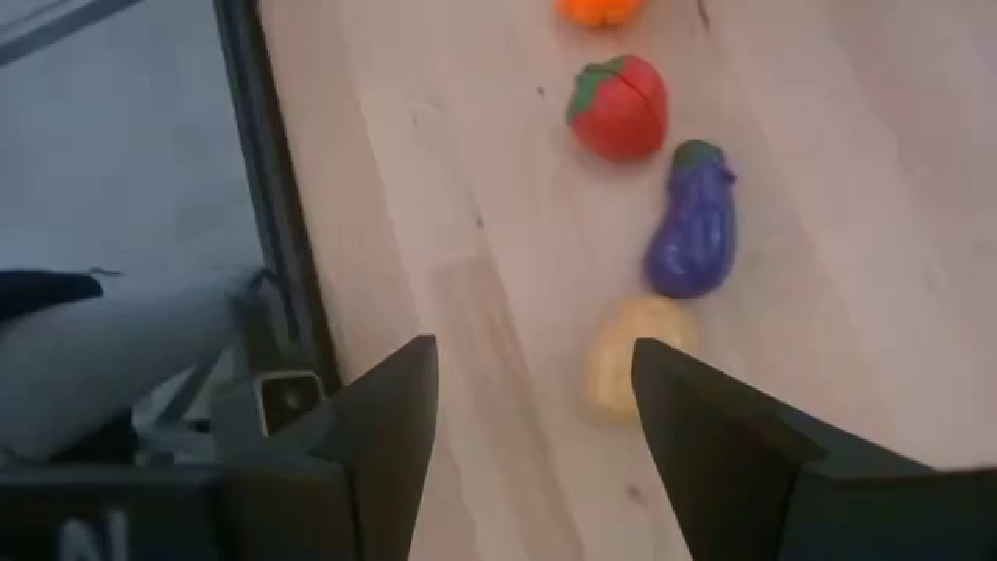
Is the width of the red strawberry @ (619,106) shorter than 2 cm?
No.
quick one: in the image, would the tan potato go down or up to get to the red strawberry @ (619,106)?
Up.
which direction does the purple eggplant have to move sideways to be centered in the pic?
Left.
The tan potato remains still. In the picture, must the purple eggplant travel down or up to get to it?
Down.
